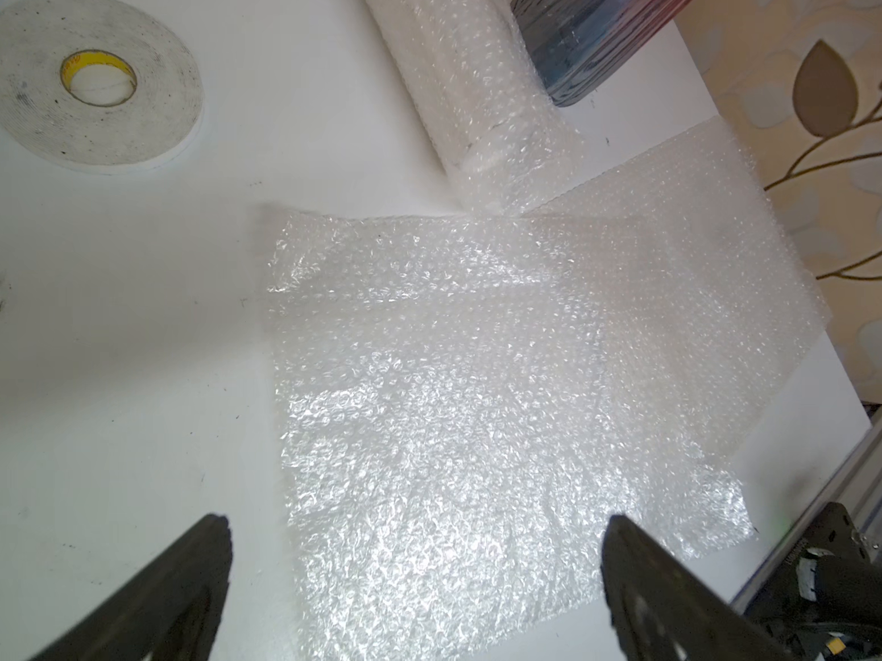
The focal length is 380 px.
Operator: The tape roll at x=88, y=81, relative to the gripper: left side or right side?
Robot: left
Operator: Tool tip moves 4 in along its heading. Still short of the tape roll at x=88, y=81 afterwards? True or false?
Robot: True
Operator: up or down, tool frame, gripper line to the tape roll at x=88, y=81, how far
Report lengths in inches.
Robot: I'd say 4.2 in up.
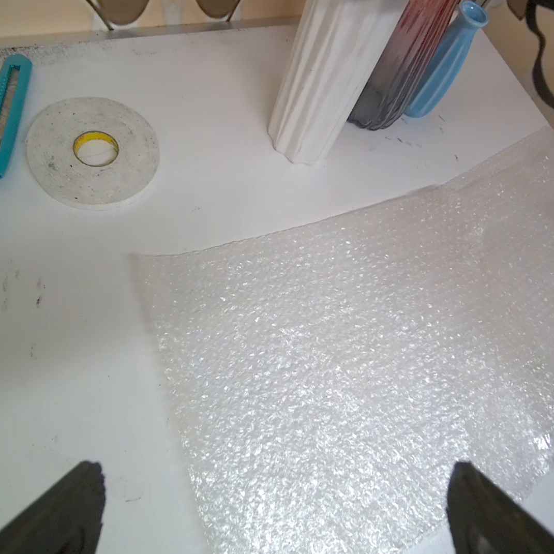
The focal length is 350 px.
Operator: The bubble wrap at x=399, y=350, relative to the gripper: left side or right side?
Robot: right
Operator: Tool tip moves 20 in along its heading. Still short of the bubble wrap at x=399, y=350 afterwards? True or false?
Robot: False
